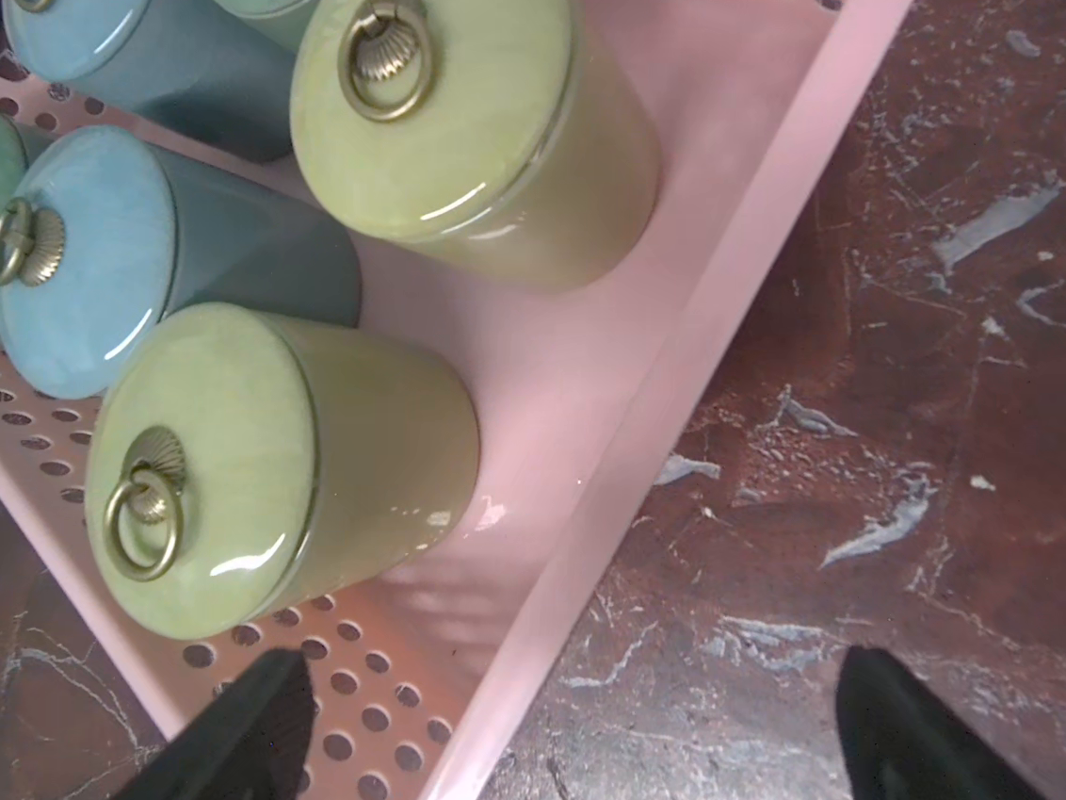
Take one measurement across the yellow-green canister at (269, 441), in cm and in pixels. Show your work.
Actual size ≈ 7.7 cm
Edge pixels: (219, 303), (324, 593)
Size in pixels = sqrt((324 - 219)^2 + (593 - 303)^2) = 308 px
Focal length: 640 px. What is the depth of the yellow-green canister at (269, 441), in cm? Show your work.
Depth = focal length * actual size / size in pixels = 640 * 7.7 / 308 = 16.0 cm
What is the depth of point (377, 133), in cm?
14.7
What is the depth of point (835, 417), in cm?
18.8
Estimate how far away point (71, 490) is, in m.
0.21
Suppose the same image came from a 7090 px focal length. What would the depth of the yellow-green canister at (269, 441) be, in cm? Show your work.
Depth = focal length * actual size / size in pixels = 7090 * 7.7 / 308 = 177.2 cm
